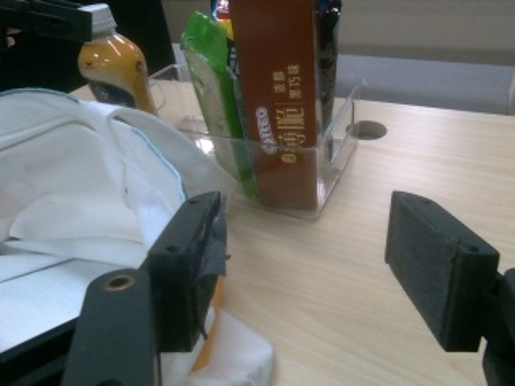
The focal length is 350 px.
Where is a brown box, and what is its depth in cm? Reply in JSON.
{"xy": [274, 24], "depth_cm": 22.2}
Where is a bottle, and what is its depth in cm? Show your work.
Pixel: (111, 61)
Opposite edges: (78, 68), (142, 55)
Size in the image = sqrt((142 - 78)^2 + (68 - 55)^2) = 65 px
True size ≈ 5.8 cm
Distance = focal length * true size / size in the image = 350 * 5.8 / 65 = 31.2 cm
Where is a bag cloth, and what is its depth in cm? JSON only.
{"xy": [68, 174], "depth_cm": 30.6}
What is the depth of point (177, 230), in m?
0.079
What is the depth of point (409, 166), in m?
0.368
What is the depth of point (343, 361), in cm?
21.7
